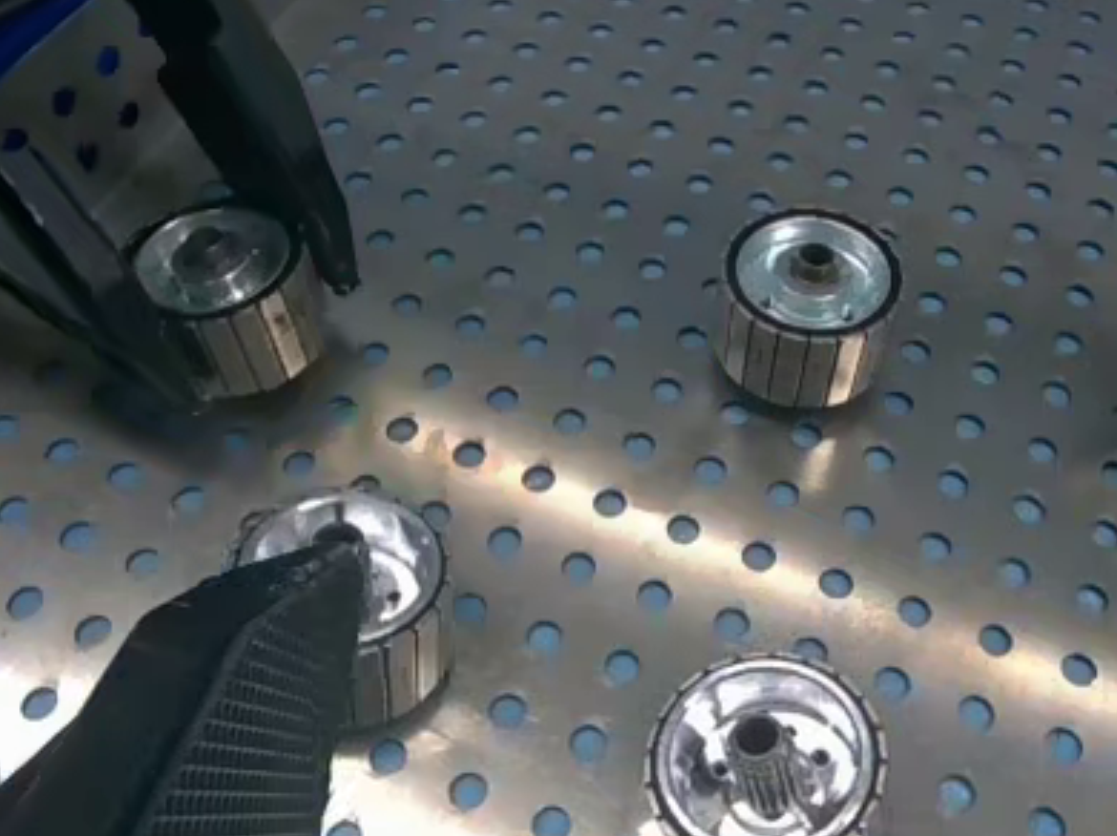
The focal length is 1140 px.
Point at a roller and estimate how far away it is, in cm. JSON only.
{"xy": [763, 783], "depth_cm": 18.0}
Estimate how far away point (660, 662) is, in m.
0.221
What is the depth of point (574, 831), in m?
0.202
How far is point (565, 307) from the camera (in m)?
0.271
